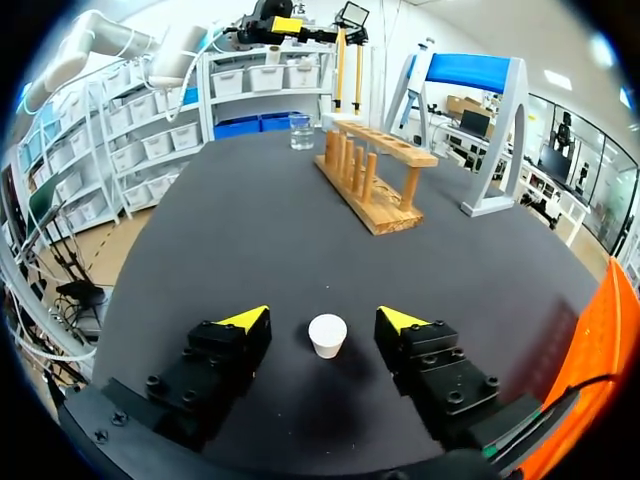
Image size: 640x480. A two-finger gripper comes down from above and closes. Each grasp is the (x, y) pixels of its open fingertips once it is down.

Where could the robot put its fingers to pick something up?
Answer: [[293, 341], [361, 344]]

